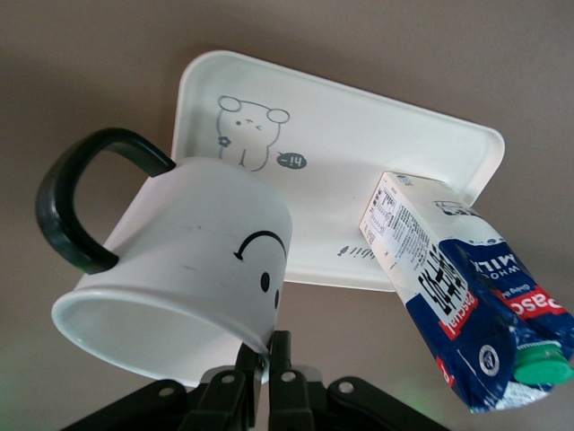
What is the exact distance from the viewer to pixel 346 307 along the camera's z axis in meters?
0.453

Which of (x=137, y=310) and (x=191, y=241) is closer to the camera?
(x=191, y=241)

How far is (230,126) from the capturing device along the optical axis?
0.290 meters

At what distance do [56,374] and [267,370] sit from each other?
448 mm

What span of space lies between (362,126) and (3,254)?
361 mm

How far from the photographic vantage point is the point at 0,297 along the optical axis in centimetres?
36.2

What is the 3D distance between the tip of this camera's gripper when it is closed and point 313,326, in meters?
0.316

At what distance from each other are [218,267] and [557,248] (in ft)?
1.606

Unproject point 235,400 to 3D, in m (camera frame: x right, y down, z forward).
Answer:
(-0.016, 0.055, 0.104)

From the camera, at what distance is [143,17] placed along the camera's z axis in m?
0.238

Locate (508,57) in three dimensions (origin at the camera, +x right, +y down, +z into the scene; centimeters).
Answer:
(18.4, -13.6, 29.1)

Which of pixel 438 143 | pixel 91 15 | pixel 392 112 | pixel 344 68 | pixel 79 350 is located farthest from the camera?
pixel 79 350

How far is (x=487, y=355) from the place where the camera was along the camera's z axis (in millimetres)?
224

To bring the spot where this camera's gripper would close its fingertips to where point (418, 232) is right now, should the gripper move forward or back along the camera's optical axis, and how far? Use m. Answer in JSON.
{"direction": "forward", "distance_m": 0.120}

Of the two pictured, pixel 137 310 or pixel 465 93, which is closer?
pixel 137 310

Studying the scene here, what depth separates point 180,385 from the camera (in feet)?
0.369

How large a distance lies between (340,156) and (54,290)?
1.080 ft

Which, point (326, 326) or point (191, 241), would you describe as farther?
point (326, 326)

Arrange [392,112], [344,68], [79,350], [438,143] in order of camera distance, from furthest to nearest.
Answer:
1. [79,350]
2. [438,143]
3. [392,112]
4. [344,68]

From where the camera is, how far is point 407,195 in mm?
302

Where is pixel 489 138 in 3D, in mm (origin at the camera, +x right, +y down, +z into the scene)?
(191, -77, 331)

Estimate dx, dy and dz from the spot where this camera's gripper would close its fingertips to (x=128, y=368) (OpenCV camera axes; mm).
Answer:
(-69, 11, 6)

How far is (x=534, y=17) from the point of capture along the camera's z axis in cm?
27.5

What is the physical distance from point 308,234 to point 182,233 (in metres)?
0.247

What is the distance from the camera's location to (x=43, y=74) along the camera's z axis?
9.84 inches

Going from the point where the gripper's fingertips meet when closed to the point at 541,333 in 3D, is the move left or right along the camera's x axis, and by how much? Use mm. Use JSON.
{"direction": "right", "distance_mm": 162}

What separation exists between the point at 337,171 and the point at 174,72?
0.163 meters
